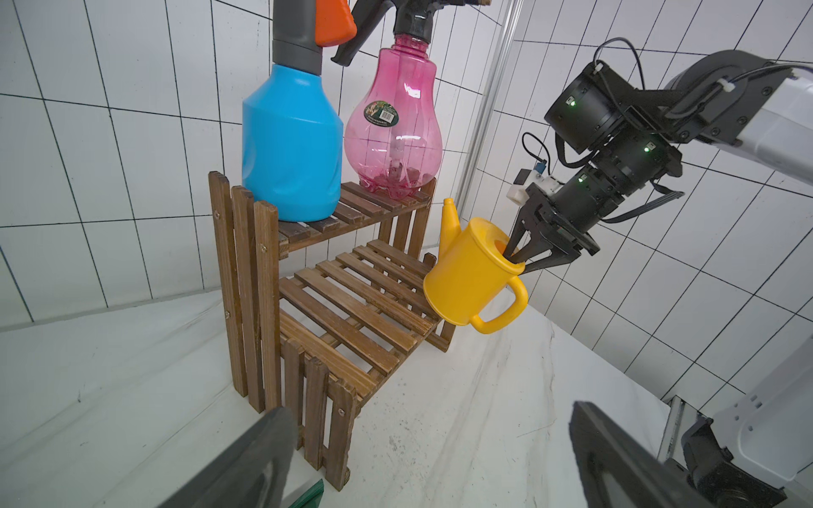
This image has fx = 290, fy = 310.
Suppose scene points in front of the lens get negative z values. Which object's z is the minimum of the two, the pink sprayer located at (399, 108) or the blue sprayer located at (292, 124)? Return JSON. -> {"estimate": "the pink sprayer"}
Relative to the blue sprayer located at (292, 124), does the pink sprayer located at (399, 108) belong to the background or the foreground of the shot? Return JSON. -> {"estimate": "the background"}
